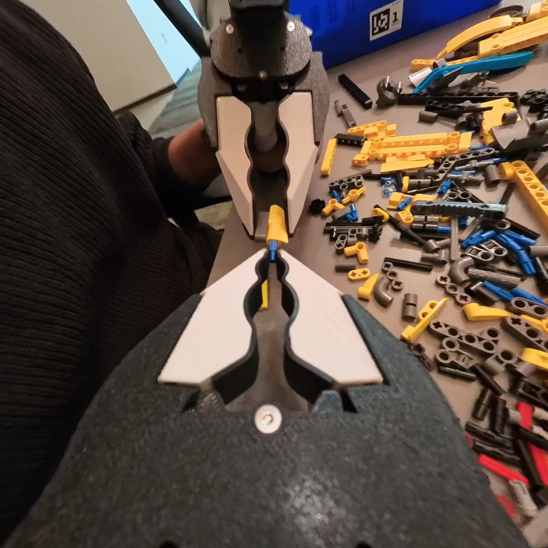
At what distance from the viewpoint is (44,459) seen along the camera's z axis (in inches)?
6.20

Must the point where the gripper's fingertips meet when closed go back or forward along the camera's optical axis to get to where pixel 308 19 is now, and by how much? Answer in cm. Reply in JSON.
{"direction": "forward", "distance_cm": 16.5}

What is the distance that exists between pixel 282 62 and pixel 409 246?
16.2 cm

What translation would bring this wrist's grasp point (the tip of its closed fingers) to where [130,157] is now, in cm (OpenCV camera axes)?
(-15.6, -11.2, 9.7)

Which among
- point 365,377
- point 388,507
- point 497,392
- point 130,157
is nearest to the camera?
point 388,507

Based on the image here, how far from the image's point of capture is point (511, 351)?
12.0cm

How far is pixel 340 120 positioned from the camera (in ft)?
0.95

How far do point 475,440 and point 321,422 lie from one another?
0.12m

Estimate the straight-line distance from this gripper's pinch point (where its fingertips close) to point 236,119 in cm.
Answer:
10.0

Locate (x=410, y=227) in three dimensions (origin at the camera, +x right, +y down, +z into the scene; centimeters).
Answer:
(10.8, -3.7, 18.1)

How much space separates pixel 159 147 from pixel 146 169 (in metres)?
0.04

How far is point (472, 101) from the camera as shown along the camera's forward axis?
22.1 cm

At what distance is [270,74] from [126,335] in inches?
9.99

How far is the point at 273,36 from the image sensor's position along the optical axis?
165 mm

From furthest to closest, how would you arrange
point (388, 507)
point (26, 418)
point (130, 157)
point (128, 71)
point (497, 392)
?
point (128, 71)
point (130, 157)
point (26, 418)
point (497, 392)
point (388, 507)

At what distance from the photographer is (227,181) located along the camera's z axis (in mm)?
164

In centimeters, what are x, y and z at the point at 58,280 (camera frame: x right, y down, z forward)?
(-15.8, 0.5, 16.8)

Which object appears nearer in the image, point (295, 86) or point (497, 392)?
point (497, 392)

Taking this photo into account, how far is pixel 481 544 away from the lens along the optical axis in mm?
37

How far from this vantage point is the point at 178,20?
0.74m

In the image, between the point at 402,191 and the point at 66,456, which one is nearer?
the point at 66,456

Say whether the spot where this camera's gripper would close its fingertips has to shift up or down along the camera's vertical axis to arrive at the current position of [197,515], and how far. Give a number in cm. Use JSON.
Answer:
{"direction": "down", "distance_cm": 5.6}

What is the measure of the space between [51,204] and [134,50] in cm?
436.6

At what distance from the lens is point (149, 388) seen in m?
0.06

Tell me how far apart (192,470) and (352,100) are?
15.35 inches

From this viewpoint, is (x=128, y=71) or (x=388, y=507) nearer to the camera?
(x=388, y=507)

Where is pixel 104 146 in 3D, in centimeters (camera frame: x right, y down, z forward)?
(-16.8, -12.6, 22.8)
